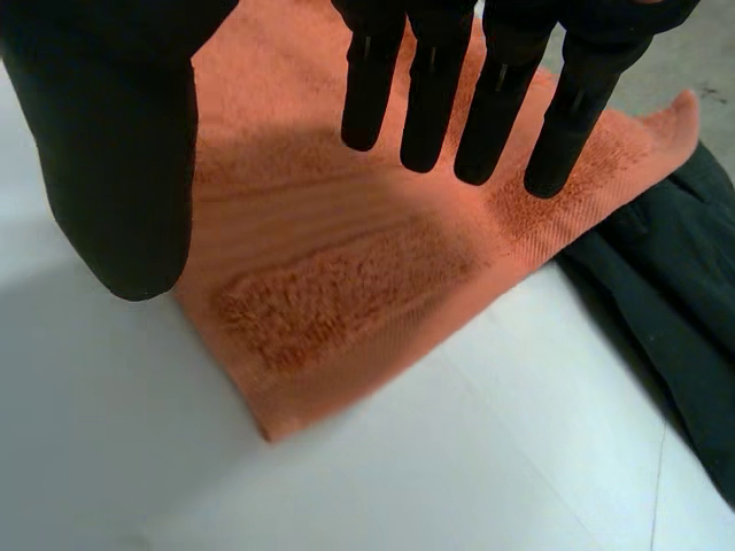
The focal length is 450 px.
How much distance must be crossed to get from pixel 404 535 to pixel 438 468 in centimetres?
2.3

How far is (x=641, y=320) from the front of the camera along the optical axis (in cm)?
21.7

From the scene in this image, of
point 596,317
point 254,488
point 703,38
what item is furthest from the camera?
point 703,38

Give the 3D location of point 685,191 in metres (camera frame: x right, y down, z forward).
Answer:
(0.181, -0.045, 0.252)

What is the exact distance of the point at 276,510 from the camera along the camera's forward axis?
10.1cm

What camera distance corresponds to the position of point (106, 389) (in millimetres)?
94

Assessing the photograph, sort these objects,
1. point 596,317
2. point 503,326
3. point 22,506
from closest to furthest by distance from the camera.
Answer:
point 22,506, point 503,326, point 596,317

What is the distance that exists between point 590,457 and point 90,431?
17.7cm

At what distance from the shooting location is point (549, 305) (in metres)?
0.224

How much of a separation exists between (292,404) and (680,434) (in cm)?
21.1

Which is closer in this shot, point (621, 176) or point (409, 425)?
point (409, 425)

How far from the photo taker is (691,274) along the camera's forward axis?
0.215m

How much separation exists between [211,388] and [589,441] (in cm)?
15.6

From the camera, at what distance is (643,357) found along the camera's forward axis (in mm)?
240

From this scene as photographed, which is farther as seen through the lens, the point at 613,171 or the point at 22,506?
the point at 613,171

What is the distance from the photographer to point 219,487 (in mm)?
97

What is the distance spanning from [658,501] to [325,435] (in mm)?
161

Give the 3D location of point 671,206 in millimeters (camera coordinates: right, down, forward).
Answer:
(151, -32, 219)

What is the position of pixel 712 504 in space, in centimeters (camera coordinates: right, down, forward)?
(16.3, 10.9, 21.0)

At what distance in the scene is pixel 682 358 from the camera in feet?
0.695

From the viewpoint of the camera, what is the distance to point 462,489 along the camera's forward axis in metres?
0.135

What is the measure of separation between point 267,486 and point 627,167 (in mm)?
207

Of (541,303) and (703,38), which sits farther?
(703,38)
